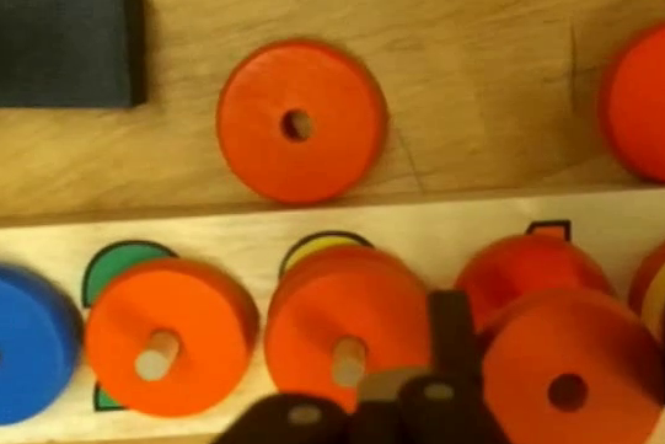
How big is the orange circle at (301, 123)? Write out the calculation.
True size ≈ 3.6 cm
Endpoints: (224, 85), (375, 160)
Apparent size = √((375 - 224)² + (160 - 85)²) = 169 px
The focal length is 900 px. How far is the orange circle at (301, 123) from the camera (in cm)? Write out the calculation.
Distance from the camera = focal length · true size / apparent size = 900 · 3.6 / 169 = 19.2 cm
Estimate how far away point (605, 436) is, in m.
0.17
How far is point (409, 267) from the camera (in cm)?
20.4
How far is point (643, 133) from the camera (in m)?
0.20
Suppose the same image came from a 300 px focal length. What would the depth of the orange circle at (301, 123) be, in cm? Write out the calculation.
Distance from the camera = focal length · true size / apparent size = 300 · 3.6 / 169 = 6.4 cm
